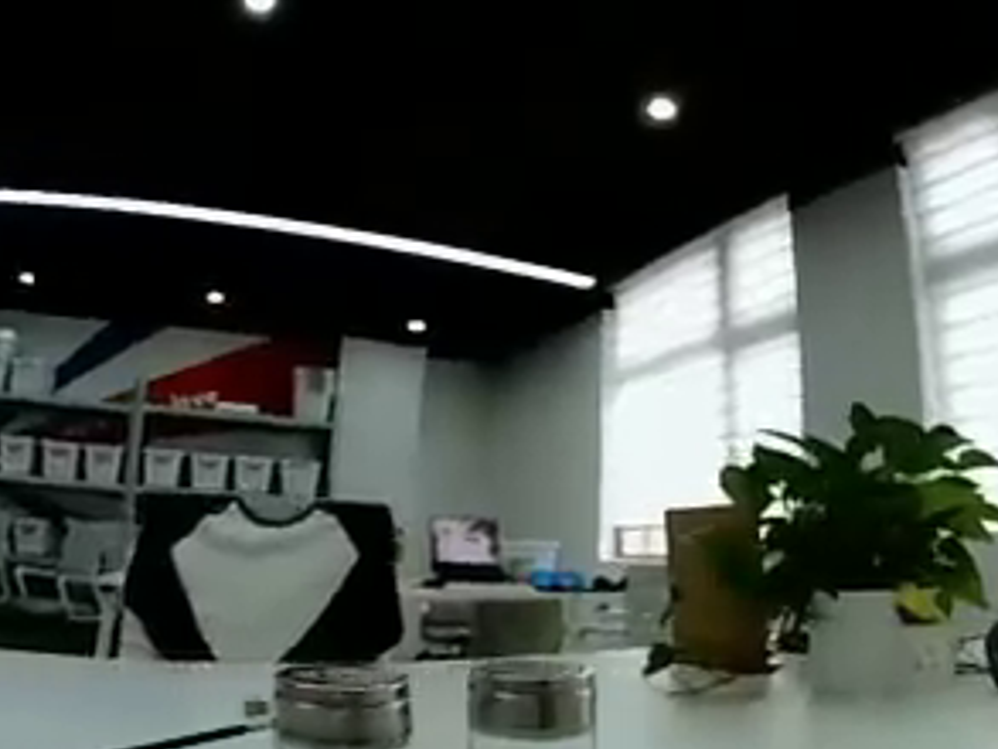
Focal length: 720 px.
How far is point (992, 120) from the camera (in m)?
2.242
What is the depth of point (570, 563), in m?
4.750
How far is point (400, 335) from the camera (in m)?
5.357
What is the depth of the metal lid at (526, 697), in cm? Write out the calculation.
Physical span ≈ 5.1 cm
Opposite edges: (468, 697), (594, 697)
Span in the image = 594 − 468 = 126 px
Distance from the camera = focal length × physical span ÷ span in the image = 720 × 5.1 ÷ 126 = 29.1 cm
